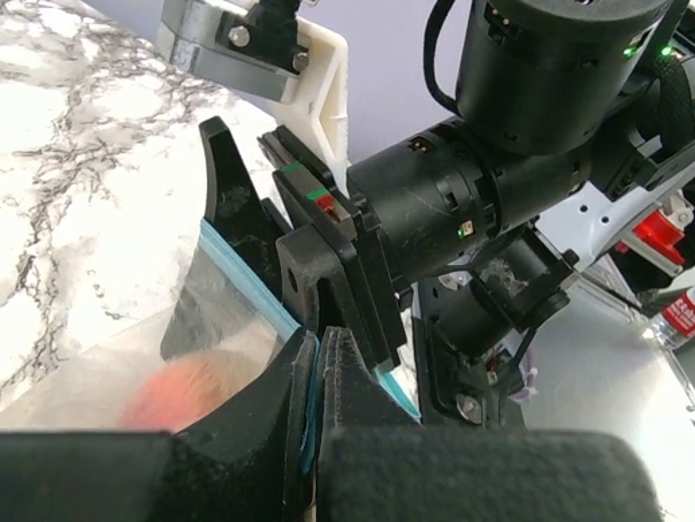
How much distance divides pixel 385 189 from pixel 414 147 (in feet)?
0.081

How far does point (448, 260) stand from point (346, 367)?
0.388 feet

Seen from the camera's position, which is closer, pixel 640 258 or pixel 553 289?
pixel 553 289

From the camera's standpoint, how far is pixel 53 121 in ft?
1.399

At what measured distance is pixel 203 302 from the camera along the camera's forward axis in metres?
0.239

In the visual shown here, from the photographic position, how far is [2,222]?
333mm

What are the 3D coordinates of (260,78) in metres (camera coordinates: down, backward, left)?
(-0.055, -0.160, 0.026)

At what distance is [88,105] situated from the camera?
467 millimetres

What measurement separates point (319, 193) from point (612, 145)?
0.454 feet

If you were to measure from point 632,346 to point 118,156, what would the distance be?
0.785 metres

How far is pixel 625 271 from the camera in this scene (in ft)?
4.624

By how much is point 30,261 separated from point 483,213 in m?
0.277

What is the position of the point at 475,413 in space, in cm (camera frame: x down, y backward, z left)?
(13.6, -46.5, -11.4)

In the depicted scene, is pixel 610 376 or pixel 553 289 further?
pixel 610 376

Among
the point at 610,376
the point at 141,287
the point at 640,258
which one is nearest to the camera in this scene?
the point at 141,287

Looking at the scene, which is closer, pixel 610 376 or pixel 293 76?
pixel 293 76

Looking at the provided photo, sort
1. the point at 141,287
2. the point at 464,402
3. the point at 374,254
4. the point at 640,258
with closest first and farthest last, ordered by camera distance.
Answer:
the point at 374,254
the point at 141,287
the point at 464,402
the point at 640,258

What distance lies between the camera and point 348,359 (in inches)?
4.50

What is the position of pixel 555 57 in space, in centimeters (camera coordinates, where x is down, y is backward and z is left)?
(-5.9, -15.2, -6.0)

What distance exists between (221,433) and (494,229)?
17.0 cm

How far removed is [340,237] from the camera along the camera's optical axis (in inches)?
6.19

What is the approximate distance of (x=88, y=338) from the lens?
311 mm

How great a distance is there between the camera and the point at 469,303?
1.611 ft
